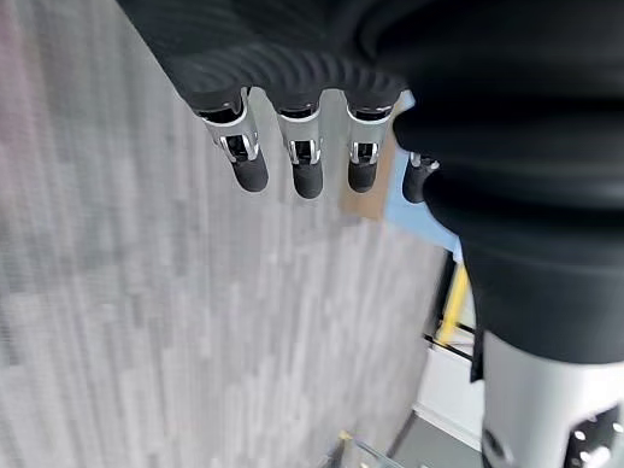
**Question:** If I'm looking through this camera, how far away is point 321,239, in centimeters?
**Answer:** ~116.4 cm

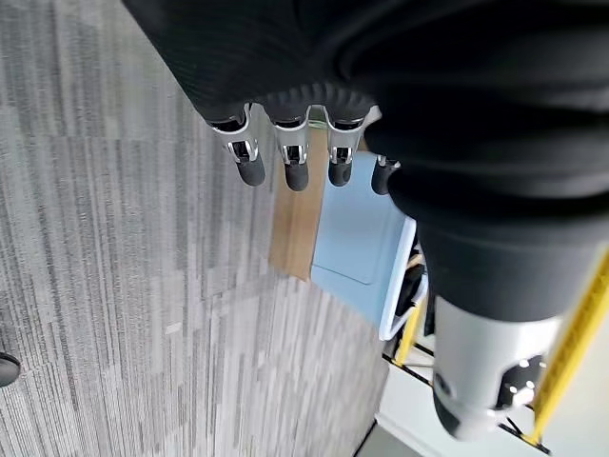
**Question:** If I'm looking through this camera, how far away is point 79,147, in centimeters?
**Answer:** ~46.7 cm

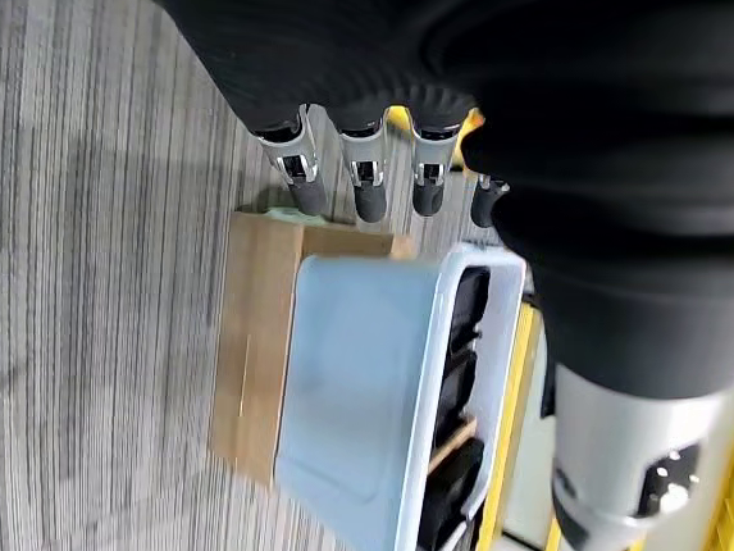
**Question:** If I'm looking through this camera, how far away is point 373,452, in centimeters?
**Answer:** ~49.1 cm

